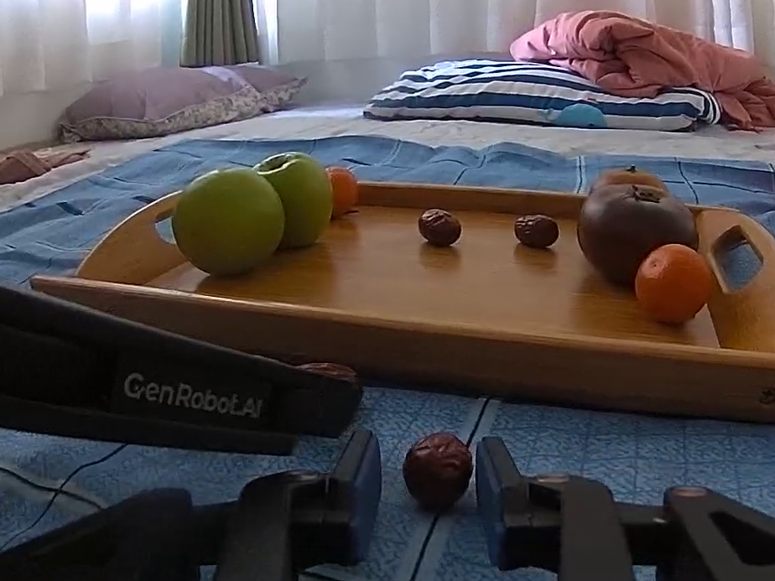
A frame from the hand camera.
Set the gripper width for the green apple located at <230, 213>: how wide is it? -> 0.060 m
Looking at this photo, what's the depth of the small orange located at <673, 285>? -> Maybe 0.256 m.
